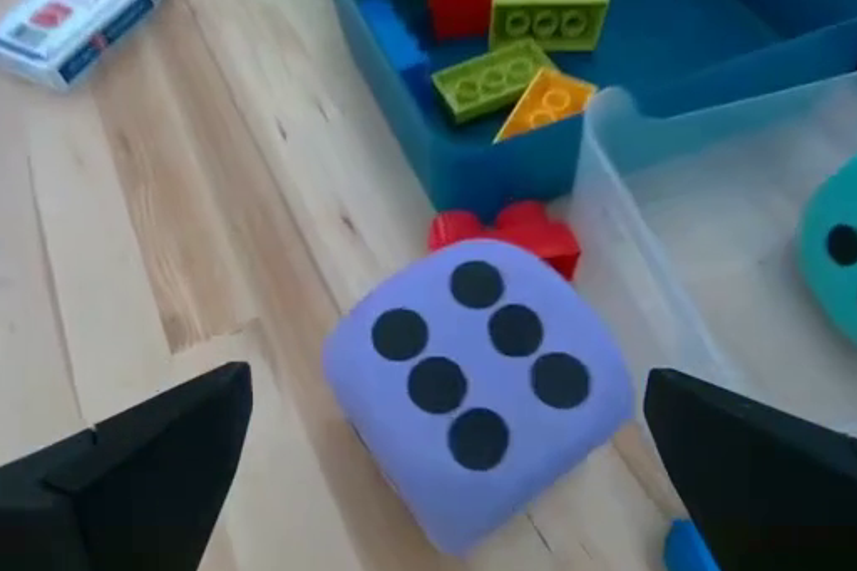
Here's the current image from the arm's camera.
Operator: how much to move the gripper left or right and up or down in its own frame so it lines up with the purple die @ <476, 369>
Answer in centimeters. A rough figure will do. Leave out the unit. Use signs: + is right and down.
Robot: +1, +2
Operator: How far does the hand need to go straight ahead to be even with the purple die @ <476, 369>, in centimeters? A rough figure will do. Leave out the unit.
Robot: 4
